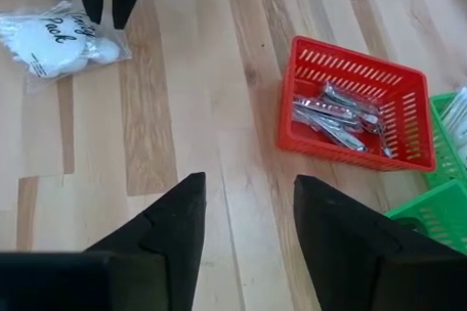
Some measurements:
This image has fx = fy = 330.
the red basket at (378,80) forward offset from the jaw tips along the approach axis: 27cm.
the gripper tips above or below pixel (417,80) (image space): Below.
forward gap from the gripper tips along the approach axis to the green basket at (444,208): 18cm.
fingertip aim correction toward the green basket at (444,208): 21cm to the right, 13cm down.
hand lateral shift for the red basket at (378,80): 16cm to the right.
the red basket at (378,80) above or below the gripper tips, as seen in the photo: Above.
